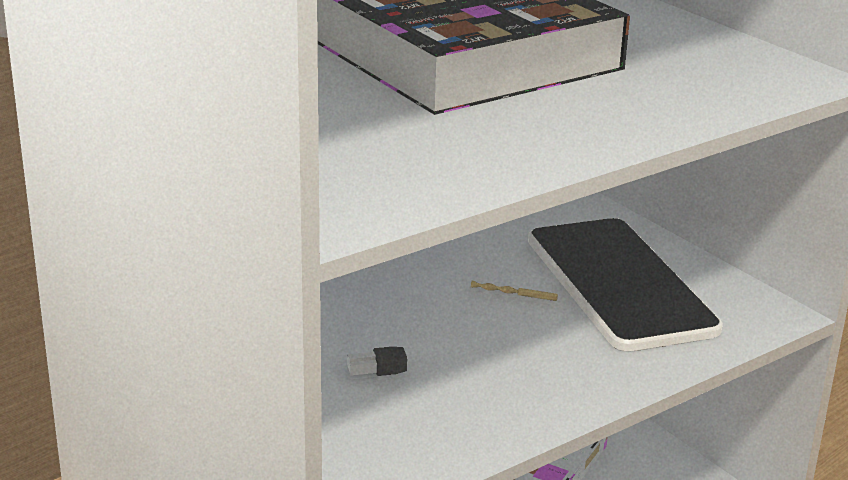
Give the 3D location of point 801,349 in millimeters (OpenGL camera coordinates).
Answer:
(236, -68, -865)

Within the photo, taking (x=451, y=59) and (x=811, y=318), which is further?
(x=811, y=318)

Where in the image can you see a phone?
(623, 285)

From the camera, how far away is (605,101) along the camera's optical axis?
734 millimetres

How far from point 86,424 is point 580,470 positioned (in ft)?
1.071

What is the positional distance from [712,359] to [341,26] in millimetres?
285

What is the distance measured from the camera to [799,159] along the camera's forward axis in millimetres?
826

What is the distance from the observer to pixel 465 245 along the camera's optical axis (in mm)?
910

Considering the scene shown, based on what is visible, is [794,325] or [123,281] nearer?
[123,281]

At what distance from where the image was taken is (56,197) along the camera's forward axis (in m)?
0.792

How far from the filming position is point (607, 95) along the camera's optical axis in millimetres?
742

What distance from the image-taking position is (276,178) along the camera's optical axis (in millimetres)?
562

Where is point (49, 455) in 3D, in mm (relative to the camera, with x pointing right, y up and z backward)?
(-599, -345, -2212)

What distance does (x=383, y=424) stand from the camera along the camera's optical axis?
2.402 feet

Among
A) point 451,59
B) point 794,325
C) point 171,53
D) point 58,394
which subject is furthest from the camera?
point 58,394

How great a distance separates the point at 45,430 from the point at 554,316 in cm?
162.0

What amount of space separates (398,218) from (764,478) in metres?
0.429

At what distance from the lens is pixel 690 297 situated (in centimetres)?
84.2
